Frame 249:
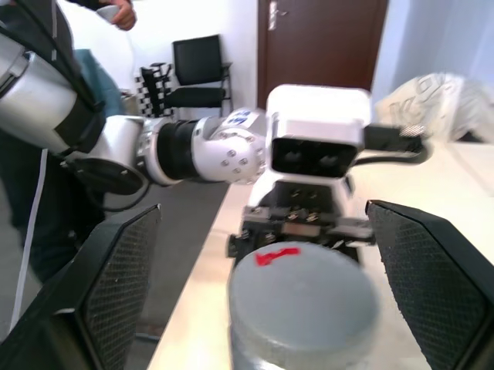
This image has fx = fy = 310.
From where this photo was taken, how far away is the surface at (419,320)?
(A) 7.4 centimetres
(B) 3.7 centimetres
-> (A)
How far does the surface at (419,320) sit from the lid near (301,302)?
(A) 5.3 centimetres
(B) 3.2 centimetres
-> (B)
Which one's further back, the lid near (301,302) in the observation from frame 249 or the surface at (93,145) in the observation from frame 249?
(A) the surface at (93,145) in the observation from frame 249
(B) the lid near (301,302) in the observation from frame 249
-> (A)
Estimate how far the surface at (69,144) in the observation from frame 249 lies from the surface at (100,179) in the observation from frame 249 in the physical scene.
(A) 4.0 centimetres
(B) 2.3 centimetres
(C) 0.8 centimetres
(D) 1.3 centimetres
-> (A)
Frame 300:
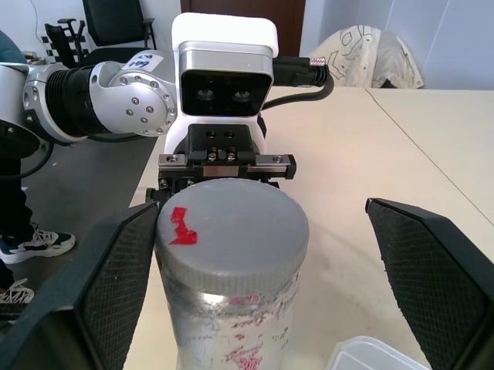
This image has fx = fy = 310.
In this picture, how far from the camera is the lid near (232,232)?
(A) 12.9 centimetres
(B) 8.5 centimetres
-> (B)
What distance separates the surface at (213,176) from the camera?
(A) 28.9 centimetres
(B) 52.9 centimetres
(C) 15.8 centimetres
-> (C)
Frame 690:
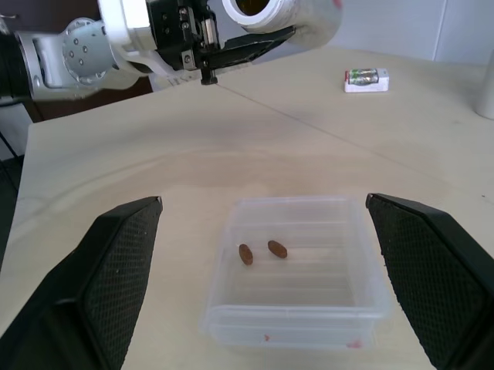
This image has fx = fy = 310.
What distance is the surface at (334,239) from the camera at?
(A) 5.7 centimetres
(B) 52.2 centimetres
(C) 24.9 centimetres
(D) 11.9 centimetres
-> (C)
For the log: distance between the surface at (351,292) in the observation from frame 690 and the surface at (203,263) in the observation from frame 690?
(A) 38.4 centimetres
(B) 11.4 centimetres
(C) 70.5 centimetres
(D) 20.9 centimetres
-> (B)
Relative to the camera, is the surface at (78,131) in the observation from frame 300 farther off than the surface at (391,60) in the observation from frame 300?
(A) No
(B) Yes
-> (A)
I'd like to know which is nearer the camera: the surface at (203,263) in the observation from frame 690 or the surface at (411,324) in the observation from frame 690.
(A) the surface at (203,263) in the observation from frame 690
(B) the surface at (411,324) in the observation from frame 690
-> (B)
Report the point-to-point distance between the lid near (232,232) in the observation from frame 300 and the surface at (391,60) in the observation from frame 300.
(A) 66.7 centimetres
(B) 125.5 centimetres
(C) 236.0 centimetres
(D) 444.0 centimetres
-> (B)
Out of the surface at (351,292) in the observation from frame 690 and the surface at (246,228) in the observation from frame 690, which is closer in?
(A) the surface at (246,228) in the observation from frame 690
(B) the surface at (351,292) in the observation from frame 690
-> (B)
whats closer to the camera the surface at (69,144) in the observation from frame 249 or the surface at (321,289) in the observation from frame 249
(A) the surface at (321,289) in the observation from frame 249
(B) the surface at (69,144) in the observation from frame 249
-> (A)
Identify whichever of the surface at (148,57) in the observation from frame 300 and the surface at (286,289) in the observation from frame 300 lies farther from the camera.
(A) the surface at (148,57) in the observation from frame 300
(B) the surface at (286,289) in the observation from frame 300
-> (A)
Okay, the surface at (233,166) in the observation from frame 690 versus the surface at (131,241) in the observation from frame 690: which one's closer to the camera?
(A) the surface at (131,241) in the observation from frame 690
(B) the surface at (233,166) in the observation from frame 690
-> (A)
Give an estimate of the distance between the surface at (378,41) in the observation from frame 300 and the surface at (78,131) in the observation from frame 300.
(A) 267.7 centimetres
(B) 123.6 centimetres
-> (B)
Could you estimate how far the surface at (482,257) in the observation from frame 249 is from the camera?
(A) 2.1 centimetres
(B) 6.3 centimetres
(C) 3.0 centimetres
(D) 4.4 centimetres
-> (B)
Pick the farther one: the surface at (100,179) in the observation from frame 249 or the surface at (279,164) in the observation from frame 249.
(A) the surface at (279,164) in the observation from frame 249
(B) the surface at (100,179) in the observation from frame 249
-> (B)
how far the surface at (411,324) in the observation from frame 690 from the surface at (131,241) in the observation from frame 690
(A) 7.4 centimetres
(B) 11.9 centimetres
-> (A)
